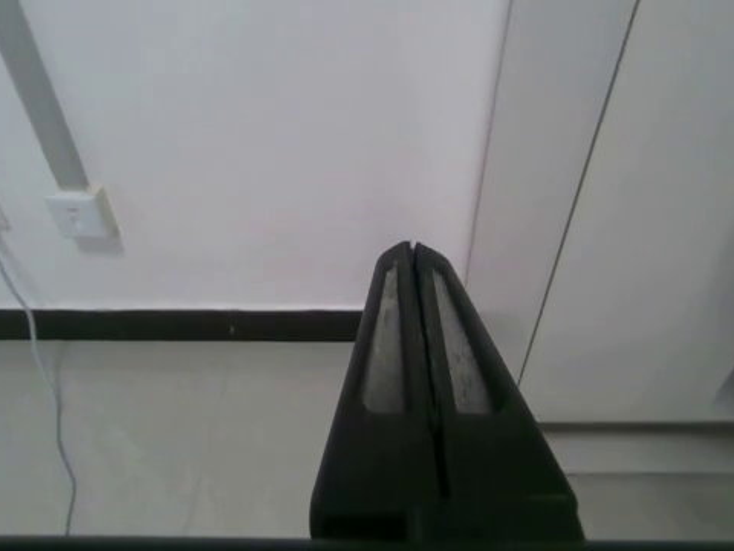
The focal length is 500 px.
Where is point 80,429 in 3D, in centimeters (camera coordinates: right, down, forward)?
(-39.4, 21.1, 68.1)

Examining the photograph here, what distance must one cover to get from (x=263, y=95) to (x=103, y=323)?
430mm

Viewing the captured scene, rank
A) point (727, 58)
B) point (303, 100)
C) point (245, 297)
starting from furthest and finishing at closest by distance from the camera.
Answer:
point (245, 297) > point (303, 100) > point (727, 58)

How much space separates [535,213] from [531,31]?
0.174 m

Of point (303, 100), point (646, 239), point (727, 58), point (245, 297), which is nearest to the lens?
point (727, 58)

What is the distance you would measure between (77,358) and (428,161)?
0.599 m

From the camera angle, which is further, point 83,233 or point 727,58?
point 83,233

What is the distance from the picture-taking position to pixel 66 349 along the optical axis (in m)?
0.766

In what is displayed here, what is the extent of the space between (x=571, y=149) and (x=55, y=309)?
730mm

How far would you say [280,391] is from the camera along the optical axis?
2.393 ft

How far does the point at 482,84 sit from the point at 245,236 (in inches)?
14.16

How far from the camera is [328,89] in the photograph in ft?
1.904

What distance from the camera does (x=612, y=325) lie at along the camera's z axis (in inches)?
19.01

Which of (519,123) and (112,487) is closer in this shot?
(519,123)

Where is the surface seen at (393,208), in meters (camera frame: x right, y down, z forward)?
(0.036, -0.089, 0.669)

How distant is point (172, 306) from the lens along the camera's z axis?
74.7cm

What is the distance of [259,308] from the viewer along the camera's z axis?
0.753m

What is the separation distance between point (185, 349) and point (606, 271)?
0.608 m

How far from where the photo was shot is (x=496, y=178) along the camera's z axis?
579 millimetres

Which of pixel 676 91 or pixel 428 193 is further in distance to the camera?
pixel 428 193

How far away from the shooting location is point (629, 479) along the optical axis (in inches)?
26.45

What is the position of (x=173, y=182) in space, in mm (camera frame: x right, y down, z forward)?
(-246, -118, 638)

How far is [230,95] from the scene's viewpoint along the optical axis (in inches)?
22.84
